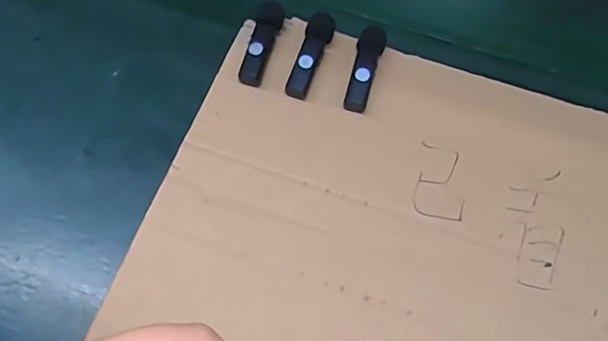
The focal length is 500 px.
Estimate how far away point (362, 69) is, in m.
0.34
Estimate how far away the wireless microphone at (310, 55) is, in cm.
35.1
